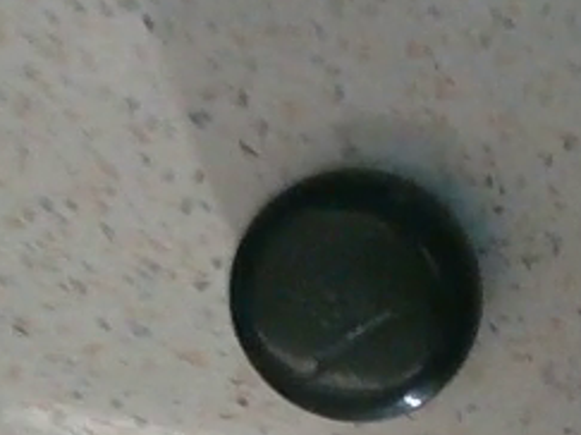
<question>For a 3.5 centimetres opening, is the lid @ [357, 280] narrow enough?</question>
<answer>No</answer>
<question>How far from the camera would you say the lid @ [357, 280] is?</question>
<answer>Somewhere near 0.172 metres.</answer>
